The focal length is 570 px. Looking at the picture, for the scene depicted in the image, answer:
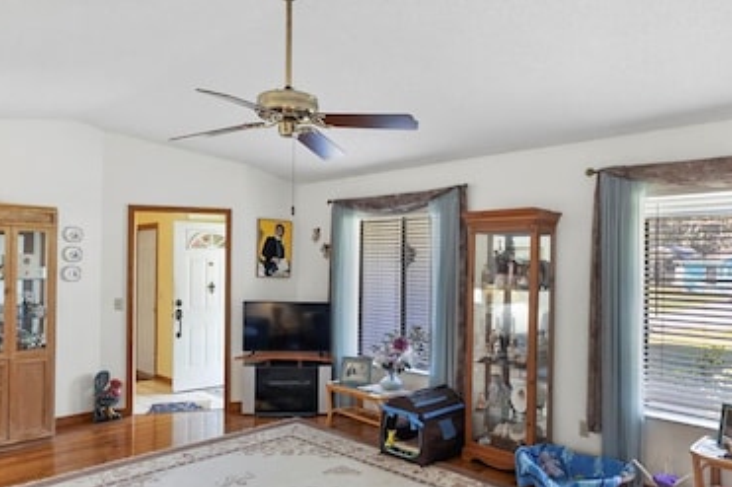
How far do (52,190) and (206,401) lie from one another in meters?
2.63

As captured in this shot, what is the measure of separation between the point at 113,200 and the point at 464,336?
11.5 ft

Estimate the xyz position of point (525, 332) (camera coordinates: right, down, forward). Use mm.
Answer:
(1192, 661, 4154)

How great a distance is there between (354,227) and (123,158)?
229 cm

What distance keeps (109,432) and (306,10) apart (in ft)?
13.3

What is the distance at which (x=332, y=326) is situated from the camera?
5867 millimetres

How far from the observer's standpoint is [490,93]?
336 centimetres

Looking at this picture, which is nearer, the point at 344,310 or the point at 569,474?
the point at 569,474

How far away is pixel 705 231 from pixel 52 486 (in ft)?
14.8

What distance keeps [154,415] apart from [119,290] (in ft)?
4.09

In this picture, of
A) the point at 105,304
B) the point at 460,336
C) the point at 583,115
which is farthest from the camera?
the point at 105,304

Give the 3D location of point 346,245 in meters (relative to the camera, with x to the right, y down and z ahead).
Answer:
(-0.19, 0.03, 5.81)

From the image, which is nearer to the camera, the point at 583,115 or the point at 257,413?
the point at 583,115

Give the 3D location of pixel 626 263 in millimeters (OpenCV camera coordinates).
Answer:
(1698, 131, 3629)

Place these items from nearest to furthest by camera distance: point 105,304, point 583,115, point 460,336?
point 583,115 < point 460,336 < point 105,304

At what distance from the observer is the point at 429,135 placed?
426 centimetres

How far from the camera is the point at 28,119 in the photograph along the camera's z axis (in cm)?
489

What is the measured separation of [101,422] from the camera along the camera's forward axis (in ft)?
17.2

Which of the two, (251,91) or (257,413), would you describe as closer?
(251,91)

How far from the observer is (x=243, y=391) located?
561cm

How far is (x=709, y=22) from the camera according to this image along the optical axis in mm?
2280

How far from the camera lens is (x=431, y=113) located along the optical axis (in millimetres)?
3798

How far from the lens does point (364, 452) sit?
14.5 feet
